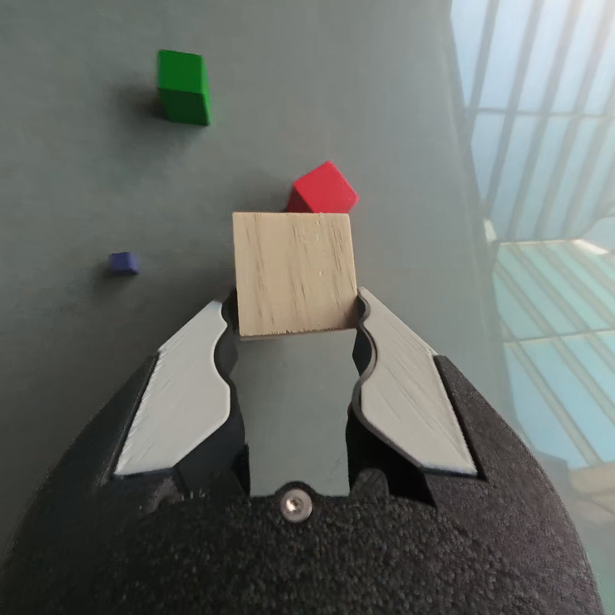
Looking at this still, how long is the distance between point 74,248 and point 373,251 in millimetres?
187

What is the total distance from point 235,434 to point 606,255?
33.0 centimetres

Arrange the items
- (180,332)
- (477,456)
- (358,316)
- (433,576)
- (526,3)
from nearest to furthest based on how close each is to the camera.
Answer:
(433,576) < (477,456) < (180,332) < (358,316) < (526,3)

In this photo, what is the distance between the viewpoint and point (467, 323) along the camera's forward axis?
8.46 inches

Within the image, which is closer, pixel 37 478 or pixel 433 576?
pixel 433 576

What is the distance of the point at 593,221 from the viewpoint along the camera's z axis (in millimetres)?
253

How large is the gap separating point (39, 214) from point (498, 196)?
0.32 m

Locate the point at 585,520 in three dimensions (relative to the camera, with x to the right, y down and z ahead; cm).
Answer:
(20.2, 15.5, 21.2)

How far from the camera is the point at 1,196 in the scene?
0.16 metres

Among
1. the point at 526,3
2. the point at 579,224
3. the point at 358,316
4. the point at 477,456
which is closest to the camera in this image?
the point at 477,456

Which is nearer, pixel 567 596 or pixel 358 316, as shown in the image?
pixel 567 596

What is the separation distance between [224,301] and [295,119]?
16.0 cm

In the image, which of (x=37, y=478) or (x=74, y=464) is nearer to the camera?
(x=74, y=464)

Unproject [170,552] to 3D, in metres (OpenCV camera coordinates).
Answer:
(-0.022, 0.039, 0.044)

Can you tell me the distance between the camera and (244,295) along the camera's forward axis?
4.50 inches

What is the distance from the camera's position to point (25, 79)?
0.572 feet

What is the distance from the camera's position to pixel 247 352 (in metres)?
0.18

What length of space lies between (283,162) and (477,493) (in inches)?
8.09

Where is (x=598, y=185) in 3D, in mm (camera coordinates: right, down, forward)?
(248, -103, 260)

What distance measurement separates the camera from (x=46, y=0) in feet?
0.60

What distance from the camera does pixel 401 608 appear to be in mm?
39

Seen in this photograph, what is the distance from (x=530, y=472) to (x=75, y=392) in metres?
0.20

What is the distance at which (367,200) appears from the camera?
212 millimetres
